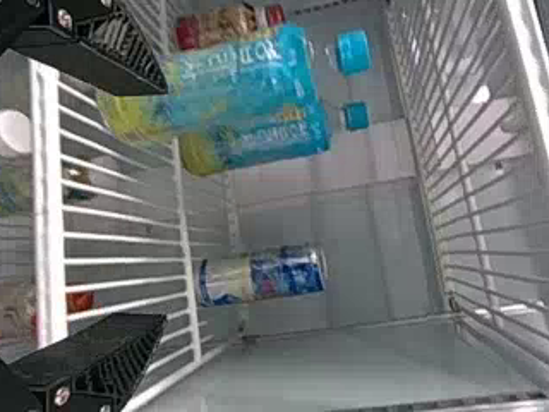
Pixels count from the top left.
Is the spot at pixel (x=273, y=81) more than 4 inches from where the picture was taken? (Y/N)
Y.

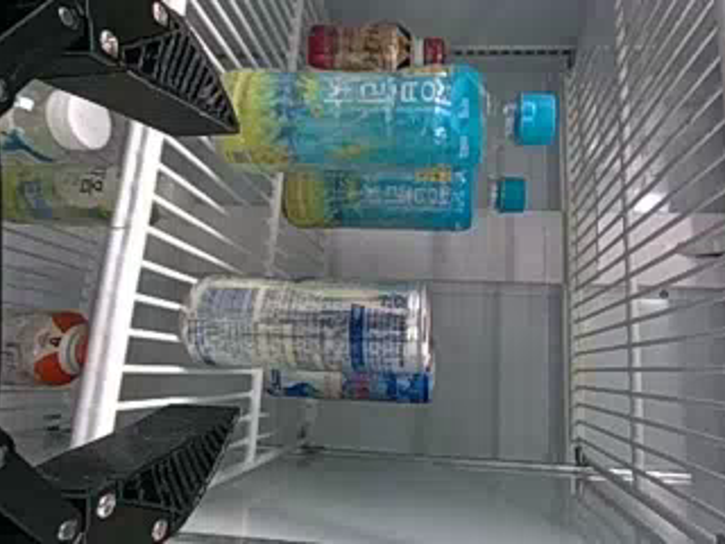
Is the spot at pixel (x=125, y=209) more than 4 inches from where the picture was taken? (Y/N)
Y.

